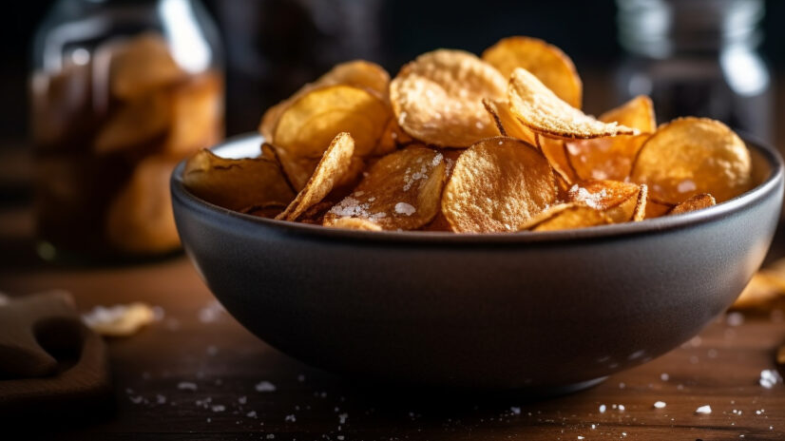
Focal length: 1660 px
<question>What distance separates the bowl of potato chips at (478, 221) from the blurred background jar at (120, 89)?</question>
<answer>Approx. 10 inches.</answer>
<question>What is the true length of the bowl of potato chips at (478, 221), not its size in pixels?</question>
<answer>Approx. 8 inches.</answer>
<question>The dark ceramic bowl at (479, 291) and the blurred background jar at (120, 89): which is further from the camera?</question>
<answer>The blurred background jar.</answer>
